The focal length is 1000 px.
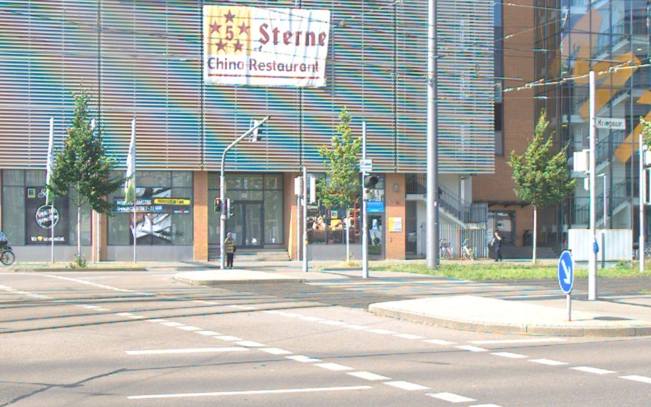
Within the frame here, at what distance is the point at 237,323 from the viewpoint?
14787 mm

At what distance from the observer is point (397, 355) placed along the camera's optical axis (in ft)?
38.0

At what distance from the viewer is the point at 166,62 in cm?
5270

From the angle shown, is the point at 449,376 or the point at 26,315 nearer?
the point at 449,376

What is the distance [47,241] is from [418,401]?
4565 cm

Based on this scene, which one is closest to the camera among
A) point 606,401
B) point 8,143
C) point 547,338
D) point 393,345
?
point 606,401

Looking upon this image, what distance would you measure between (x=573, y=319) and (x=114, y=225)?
4060cm

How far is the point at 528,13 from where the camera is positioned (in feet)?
210

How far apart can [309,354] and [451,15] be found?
49177mm

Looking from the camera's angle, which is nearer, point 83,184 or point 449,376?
point 449,376

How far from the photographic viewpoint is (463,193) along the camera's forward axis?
60.2m

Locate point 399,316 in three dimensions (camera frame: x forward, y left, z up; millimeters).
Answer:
(16694, -1227, -1795)

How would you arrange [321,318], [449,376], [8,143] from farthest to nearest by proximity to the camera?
[8,143] > [321,318] > [449,376]

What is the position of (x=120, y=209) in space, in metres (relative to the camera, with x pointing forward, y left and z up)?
(52.49, 10.85, -0.30)

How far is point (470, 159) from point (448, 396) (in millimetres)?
48354

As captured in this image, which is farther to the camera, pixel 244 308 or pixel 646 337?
pixel 244 308

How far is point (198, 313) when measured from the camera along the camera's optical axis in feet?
54.6

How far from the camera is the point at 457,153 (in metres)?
56.4

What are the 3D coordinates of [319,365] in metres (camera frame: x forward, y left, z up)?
(10.63, 0.06, -1.65)

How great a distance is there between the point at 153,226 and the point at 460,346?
137 ft

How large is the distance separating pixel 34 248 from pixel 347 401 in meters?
45.5

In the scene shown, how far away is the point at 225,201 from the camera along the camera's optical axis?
45370 mm

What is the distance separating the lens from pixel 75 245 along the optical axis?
5185cm
